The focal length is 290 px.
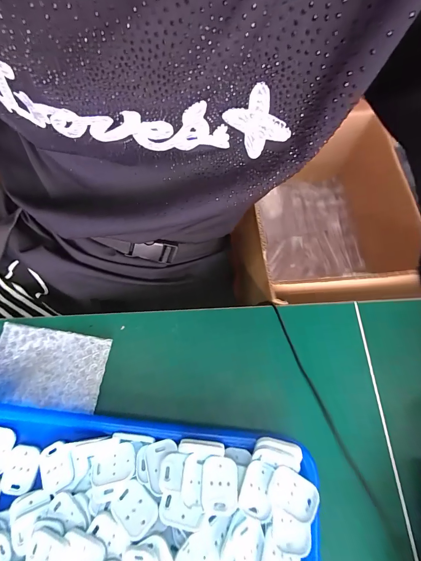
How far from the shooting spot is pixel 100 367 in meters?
0.31

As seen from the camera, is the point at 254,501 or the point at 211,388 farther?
the point at 211,388

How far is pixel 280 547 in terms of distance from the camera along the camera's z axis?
0.767ft

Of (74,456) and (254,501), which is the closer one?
(254,501)

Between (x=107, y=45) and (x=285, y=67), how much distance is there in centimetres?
8.4

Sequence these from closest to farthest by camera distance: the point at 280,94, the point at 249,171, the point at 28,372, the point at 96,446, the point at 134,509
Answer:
the point at 280,94, the point at 249,171, the point at 134,509, the point at 96,446, the point at 28,372

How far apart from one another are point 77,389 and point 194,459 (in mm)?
139

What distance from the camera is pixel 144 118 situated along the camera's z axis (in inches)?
6.55

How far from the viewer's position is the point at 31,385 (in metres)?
0.31

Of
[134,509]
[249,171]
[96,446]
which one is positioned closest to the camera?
[249,171]

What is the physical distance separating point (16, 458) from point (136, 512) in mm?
134

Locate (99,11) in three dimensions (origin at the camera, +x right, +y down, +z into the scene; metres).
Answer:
(-0.046, -0.112, 0.123)

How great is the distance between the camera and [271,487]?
0.25m

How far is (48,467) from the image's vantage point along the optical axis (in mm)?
272

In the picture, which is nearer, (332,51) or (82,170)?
(332,51)

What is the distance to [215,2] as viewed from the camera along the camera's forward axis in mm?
121

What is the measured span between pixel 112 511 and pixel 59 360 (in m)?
0.15

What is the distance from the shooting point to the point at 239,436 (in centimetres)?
26.8

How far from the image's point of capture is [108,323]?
335mm

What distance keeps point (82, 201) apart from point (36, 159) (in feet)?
0.25

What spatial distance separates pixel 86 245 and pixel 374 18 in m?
0.32

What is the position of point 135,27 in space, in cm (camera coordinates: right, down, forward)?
(-3.4, -11.5, 13.4)

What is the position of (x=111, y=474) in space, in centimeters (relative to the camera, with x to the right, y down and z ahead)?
(-8.5, 16.7, 25.3)
